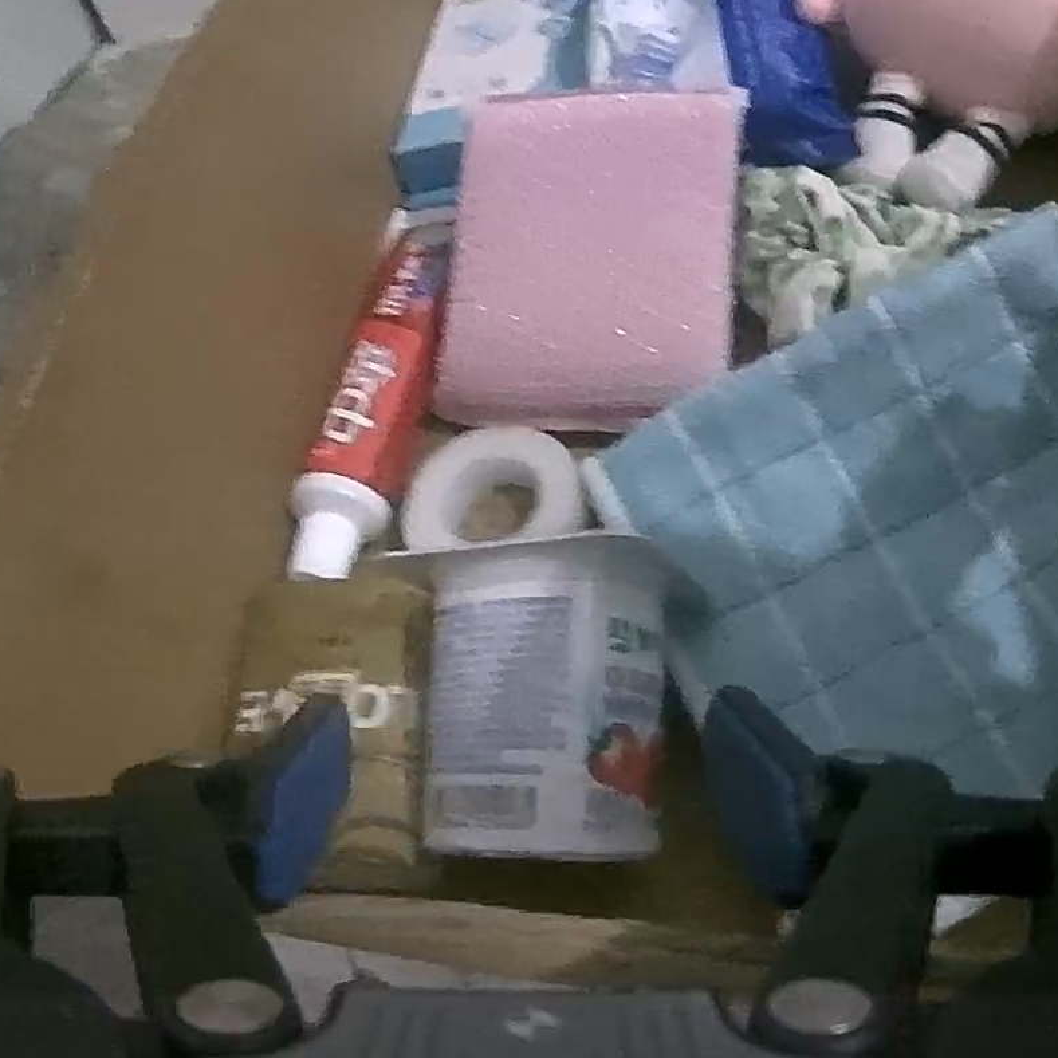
Moving a pointer leftward across the image, is the pink sponge reached after the pink plush doll?
A: yes B: no
A
Suppose a toy car drives from the open cardboard box at pixel 172,212 straight to the photo's right side. Does it have to cross the middle of the photo?
A: no B: yes
B
With a barrier placed midway between the pink plush doll and the red toothpaste tube, which side of it in the image, right or left, would the arm reach to grab the red toothpaste tube?
A: left B: right
A
If the picture were flipped upside down, would the red toothpaste tube be above the pink plush doll?
A: yes B: no
A
A curtain drawn sideways across the camera's view hides the red toothpaste tube sooner than the pink sponge. Was it drawn from the right or left?
A: left B: right
A
